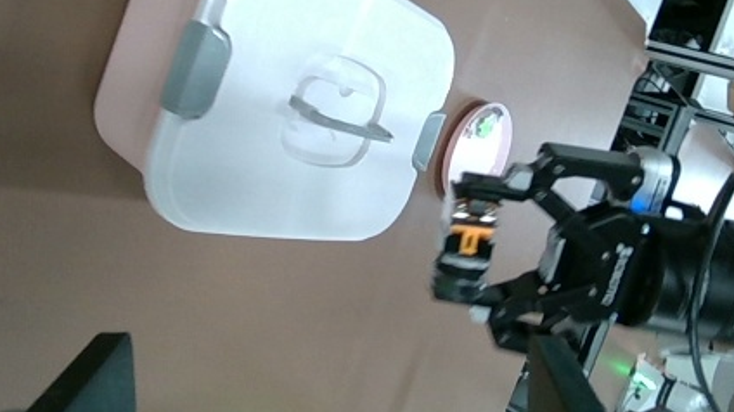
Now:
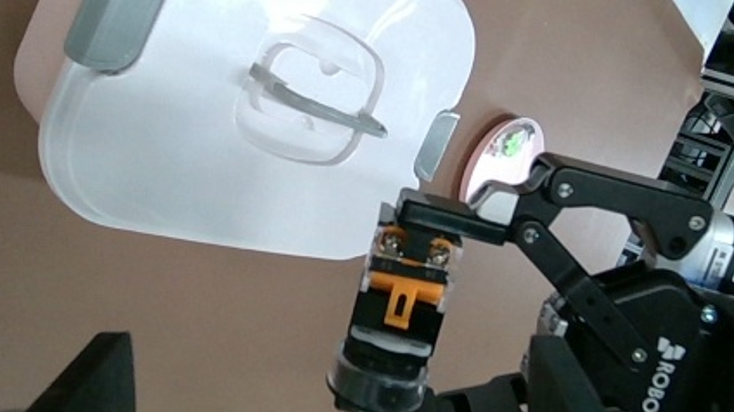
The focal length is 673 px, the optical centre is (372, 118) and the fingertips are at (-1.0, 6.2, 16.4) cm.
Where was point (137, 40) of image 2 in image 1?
[212, 91]
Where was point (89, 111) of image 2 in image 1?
[181, 147]
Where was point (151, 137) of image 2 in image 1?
[223, 161]
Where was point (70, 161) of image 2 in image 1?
[169, 186]
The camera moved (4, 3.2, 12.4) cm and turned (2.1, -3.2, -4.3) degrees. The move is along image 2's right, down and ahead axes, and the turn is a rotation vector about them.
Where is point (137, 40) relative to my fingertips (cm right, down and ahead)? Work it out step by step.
Match in image 1: (212, 91)
Lens distortion: small
Corrected for the turn = (212, 91) rotated by (-2.1, 3.2, 4.3) degrees = (253, 105)
Shift in x = 253 - 137 = 116 px
Pixels from centre = 253 - 372 = -119 px
Depth = (focal length * move right - pixels from centre * move ahead) / shift = (673 * 4 - (-119) * 12.4) / 116 = (2692 - (-1475.6)) / 116 = 4167.6 / 116 = 35.9 cm
Right of the camera = (x - centre x) * depth / focal length = (137 - 372) * 35.9 / 673 = -12.5 cm
Down from the camera = (y - centre y) * depth / focal length = (40 - 118) * 35.9 / 673 = -4.2 cm
From the fingertips = (right, down, depth) - fingertips = (-12.5, -4.2, 35.9) - (-1.0, 6.2, 16.4) = (-11.5, -10.4, 19.5) cm
If I closed now, would that point be between the fingertips? no
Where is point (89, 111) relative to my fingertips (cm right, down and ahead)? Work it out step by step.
Match in image 1: (181, 147)
Lens distortion: small
Corrected for the turn = (181, 147) rotated by (-2.1, 3.2, 4.3) degrees = (218, 158)
Shift in x = 218 - 89 = 129 px
Pixels from centre = 218 - 372 = -154 px
Depth = (focal length * move right - pixels from centre * move ahead) / shift = (673 * 4 - (-154) * 12.4) / 129 = (2692 - (-1909.6)) / 129 = 4601.6 / 129 = 35.7 cm
Right of the camera = (x - centre x) * depth / focal length = (89 - 372) * 35.7 / 673 = -15.0 cm
Down from the camera = (y - centre y) * depth / focal length = (111 - 118) * 35.7 / 673 = -0.4 cm
From the fingertips = (right, down, depth) - fingertips = (-15.0, -0.4, 35.7) - (-1.0, 6.2, 16.4) = (-14.0, -6.6, 19.3) cm
If I closed now, would that point be between the fingertips? no
